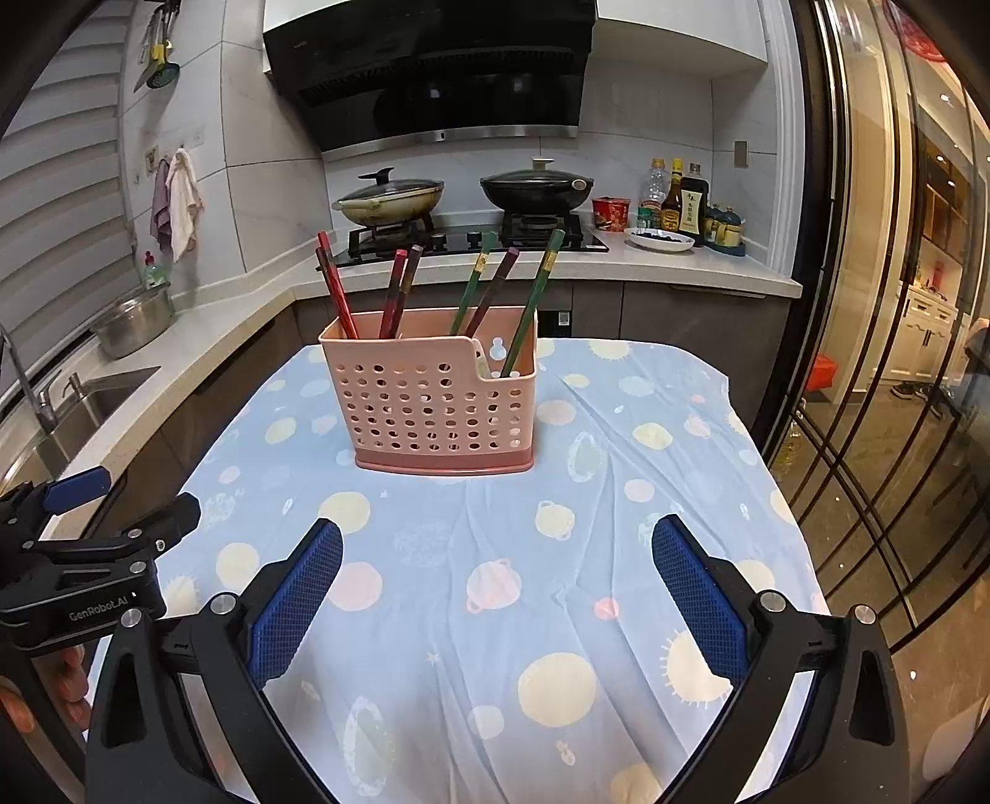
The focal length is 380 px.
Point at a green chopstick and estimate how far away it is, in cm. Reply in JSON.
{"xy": [555, 243], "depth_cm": 30.3}
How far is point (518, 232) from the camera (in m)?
0.988
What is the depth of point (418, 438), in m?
0.348
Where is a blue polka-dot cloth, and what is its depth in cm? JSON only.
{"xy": [496, 645], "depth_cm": 23.1}
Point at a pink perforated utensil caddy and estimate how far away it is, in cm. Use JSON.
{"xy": [417, 406], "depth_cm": 32.4}
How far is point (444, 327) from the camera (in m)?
0.345
